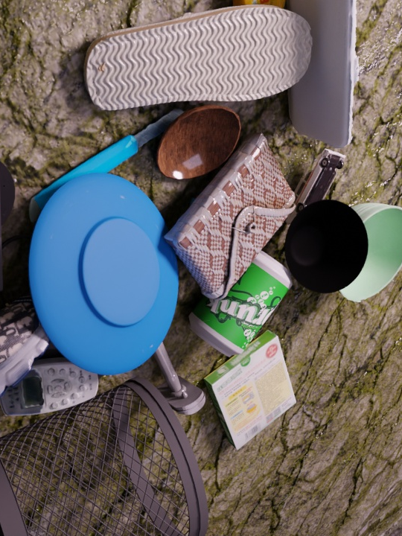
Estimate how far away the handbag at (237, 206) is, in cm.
84.6
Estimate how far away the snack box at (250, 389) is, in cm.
108.0
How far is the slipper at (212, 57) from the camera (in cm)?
74.8
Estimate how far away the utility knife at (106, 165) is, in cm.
76.9
